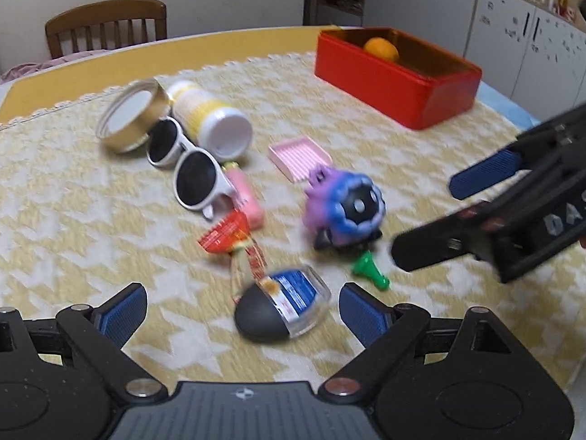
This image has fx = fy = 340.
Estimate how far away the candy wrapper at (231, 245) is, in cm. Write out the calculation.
Real span ~ 4.1 cm
Opposite edges: (218, 223), (253, 282)
Span in the image = sqrt((253 - 218)**2 + (282 - 223)**2) = 69 px
Depth = focal length * real span / span in the image = 340 * 4.1 / 69 = 20.2 cm
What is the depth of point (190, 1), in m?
1.111
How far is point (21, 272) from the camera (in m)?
0.200
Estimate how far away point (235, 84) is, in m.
0.407
